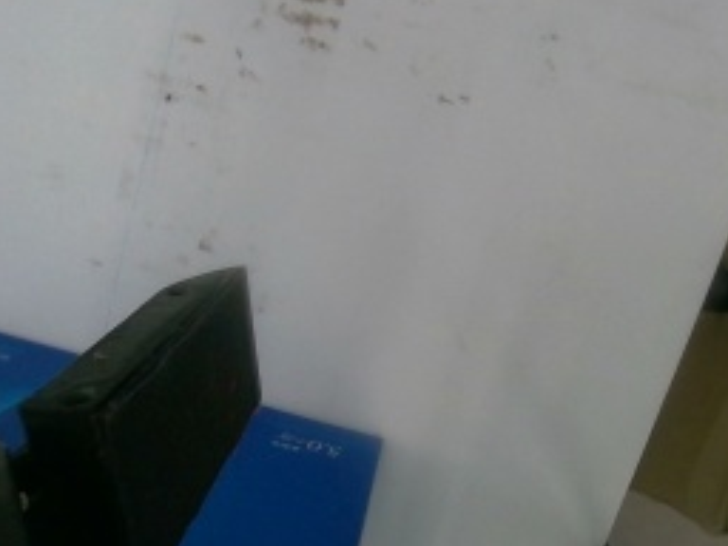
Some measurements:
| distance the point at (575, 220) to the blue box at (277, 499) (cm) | 19.4 |
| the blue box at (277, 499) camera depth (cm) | 26.9 |
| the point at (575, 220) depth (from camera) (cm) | 30.9 |
